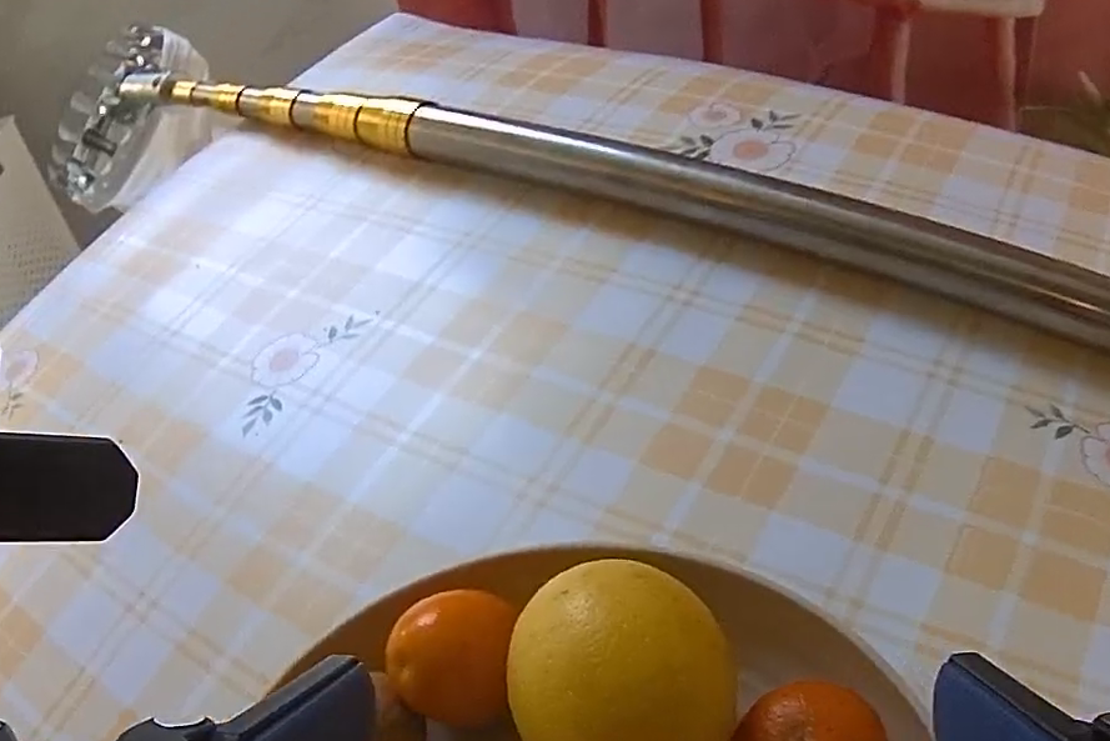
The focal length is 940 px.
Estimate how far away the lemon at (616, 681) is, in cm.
21.3
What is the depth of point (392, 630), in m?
0.239
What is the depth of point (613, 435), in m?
0.322
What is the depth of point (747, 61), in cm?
81.7
